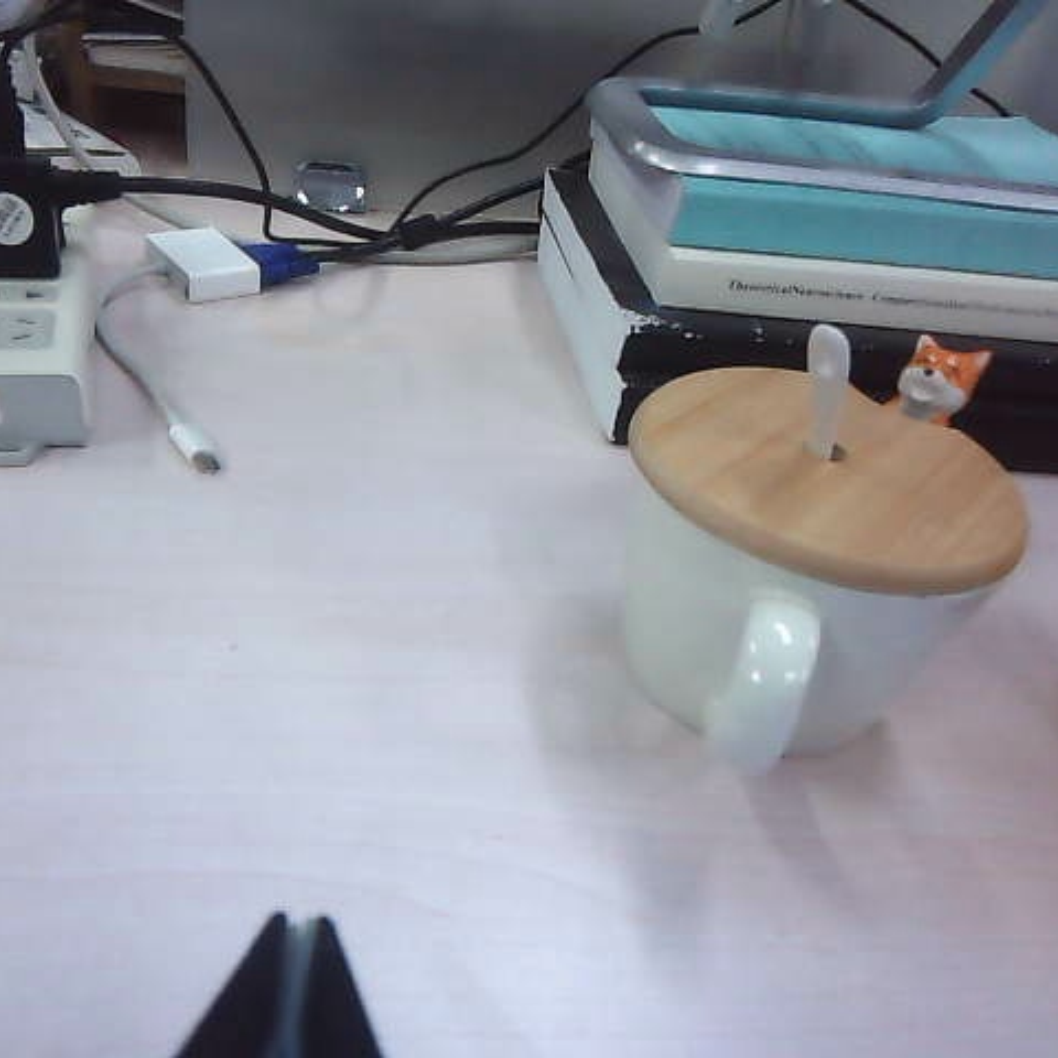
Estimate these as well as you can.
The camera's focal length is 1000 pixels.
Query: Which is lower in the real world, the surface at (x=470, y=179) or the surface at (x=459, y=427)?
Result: the surface at (x=459, y=427)
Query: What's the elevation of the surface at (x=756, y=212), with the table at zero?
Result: 8.7 centimeters
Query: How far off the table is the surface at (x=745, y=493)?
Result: 8.0 centimeters
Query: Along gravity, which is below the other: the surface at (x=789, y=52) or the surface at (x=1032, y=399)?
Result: the surface at (x=1032, y=399)
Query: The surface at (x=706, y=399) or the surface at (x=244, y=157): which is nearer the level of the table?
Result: the surface at (x=244, y=157)
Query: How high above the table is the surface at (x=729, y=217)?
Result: 8.4 centimeters
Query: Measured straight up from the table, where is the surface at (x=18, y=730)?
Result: 0.0 centimeters
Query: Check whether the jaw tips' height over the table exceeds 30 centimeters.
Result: no
